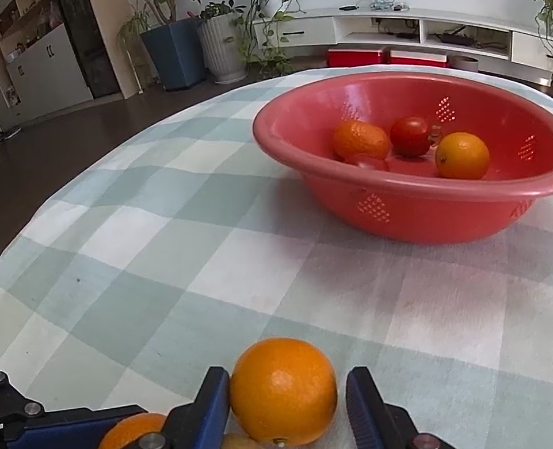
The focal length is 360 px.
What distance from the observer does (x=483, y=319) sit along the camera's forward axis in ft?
0.451

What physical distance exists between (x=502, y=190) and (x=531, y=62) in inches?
76.05

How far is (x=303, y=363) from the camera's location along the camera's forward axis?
0.106 meters

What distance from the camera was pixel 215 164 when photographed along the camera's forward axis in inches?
11.49

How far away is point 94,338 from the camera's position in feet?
0.552

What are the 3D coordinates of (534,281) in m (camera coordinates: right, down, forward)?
(0.133, 0.023, 0.146)

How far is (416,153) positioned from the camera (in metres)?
0.248

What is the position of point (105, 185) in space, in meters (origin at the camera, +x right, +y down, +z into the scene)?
(-0.163, -0.042, 0.310)

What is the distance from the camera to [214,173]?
0.278m

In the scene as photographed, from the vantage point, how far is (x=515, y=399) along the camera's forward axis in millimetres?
105

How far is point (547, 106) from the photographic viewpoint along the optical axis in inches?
12.94

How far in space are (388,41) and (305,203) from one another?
1.967 m

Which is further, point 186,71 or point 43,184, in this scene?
point 186,71

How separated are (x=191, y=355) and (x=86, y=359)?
6.3cm

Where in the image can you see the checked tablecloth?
[514,348]

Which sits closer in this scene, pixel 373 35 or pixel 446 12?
pixel 446 12

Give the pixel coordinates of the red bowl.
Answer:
(422, 215)

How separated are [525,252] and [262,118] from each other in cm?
16.9

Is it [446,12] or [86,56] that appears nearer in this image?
[446,12]
